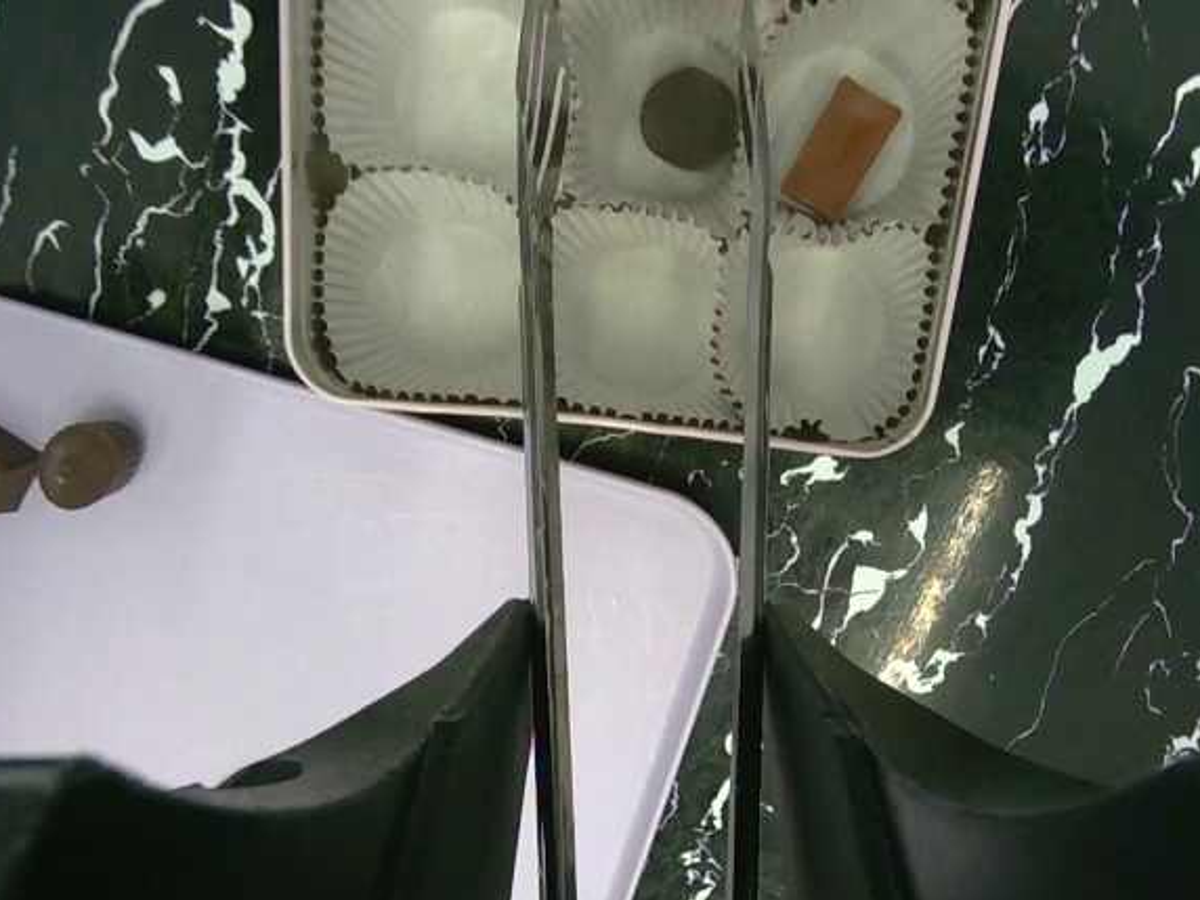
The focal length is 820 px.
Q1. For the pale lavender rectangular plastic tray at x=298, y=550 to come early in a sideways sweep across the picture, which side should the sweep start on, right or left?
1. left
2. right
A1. 1

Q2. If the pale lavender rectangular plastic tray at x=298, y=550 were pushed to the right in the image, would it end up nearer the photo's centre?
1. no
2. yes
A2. 2

